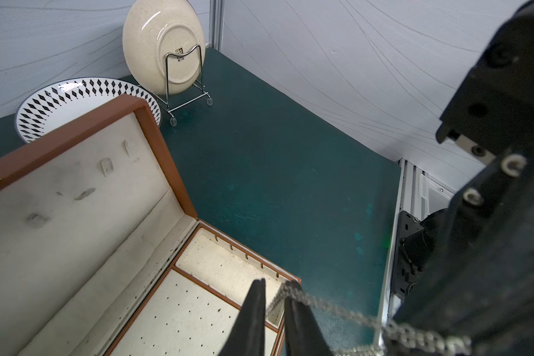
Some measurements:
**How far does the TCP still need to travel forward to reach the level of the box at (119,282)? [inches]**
3.2

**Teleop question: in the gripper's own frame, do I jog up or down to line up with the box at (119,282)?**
down

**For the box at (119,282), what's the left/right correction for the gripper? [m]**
0.167 to the left

